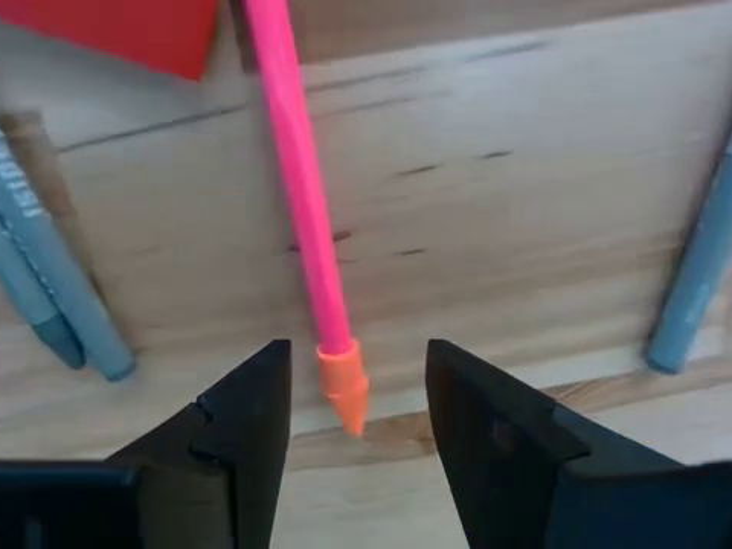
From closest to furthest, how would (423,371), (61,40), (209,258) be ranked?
1. (61,40)
2. (209,258)
3. (423,371)

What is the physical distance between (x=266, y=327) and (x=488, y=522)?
62 mm

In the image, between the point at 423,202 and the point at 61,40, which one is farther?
the point at 423,202

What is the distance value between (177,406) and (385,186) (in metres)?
0.073

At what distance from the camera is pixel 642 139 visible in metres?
0.113

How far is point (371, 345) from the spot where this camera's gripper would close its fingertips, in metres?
0.012

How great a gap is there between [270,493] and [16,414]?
75 mm

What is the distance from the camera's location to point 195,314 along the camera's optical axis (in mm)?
110

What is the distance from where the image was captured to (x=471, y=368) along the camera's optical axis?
3.61 inches

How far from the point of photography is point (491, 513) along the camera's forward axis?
78 mm

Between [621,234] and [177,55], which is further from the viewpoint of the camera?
[621,234]

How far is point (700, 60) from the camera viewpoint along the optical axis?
0.109m

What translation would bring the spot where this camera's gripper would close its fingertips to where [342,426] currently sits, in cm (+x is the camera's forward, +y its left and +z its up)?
(2.0, 0.7, -2.0)

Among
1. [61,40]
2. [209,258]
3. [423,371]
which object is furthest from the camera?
[423,371]

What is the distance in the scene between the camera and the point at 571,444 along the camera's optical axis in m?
0.065

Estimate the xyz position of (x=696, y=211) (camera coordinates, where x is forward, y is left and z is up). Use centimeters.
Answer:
(12.3, -7.7, 1.5)

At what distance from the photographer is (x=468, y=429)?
85 mm

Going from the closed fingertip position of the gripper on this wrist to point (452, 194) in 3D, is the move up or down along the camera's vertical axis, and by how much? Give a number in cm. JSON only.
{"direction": "up", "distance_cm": 3.7}

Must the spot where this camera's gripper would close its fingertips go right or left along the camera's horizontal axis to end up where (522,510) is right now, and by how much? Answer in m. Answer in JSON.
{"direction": "right", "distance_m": 0.021}

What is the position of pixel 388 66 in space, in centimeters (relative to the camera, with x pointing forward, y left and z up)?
(9.7, -0.4, 4.1)

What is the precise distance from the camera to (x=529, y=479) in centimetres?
6.7

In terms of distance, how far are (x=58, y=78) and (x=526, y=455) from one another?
101mm

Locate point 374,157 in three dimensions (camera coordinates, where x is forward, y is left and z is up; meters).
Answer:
(0.104, -0.001, 0.024)

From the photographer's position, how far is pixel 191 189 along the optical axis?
0.326ft

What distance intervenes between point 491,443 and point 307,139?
0.063m

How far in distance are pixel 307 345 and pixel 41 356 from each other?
6.1 cm

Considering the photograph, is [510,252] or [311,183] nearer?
[311,183]
